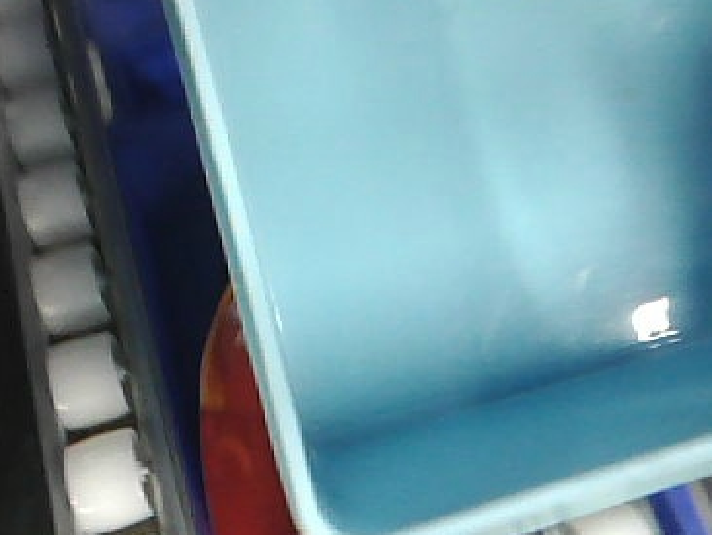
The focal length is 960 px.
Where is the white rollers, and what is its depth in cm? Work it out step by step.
Pixel: (96, 473)
Endpoints: (96, 434), (118, 530)
Size in the image = √((118 − 96)² + (530 − 434)²) = 98 px
Real size ≈ 3.2 cm
Depth = focal length × real size / size in the image = 960 × 3.2 / 98 = 31.3 cm
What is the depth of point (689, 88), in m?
0.322
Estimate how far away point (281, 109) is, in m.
0.309
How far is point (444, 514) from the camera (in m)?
0.201
